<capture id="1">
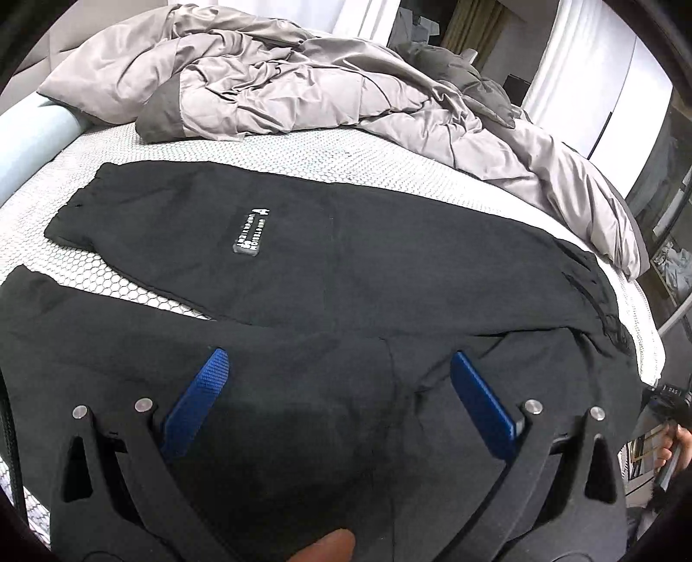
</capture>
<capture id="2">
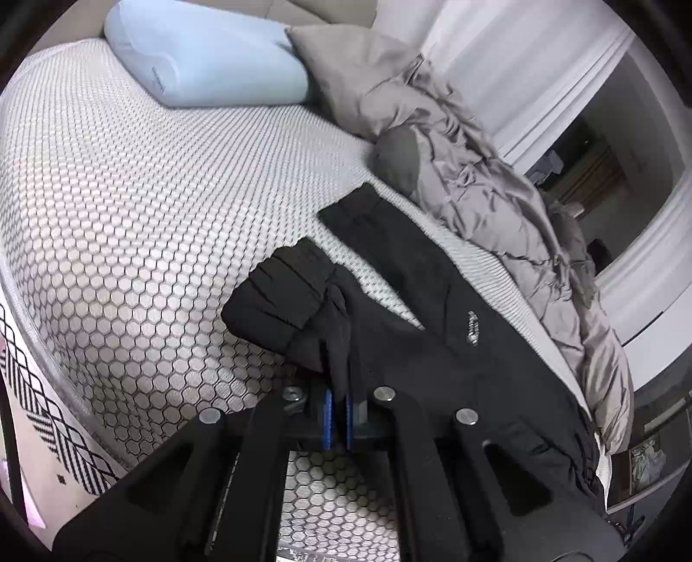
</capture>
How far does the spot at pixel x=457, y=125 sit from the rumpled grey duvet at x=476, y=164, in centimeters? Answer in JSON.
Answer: {"value_cm": 14.5}
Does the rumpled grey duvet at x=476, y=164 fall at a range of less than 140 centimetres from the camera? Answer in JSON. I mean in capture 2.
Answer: {"value": true}
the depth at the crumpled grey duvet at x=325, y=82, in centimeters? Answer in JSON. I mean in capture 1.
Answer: {"value_cm": 50.4}
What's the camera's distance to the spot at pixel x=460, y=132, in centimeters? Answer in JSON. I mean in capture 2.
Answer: {"value_cm": 70.1}
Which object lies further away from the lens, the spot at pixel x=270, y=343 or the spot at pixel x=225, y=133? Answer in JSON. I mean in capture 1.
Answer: {"value": "spot at pixel x=225, y=133"}
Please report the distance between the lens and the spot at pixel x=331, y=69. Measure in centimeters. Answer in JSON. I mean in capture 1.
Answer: {"value_cm": 52.3}
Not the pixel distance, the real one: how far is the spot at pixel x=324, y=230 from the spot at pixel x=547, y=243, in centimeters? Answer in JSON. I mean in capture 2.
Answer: {"value_cm": 84.9}
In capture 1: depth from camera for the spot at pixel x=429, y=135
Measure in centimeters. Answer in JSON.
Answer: {"value_cm": 58.3}
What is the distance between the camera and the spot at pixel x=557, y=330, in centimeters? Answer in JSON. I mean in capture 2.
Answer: {"value_cm": 63.9}
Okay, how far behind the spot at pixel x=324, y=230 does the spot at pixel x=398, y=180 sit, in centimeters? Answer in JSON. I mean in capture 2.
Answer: {"value_cm": 22.5}
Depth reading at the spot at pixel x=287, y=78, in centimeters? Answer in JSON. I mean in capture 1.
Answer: {"value_cm": 49.5}
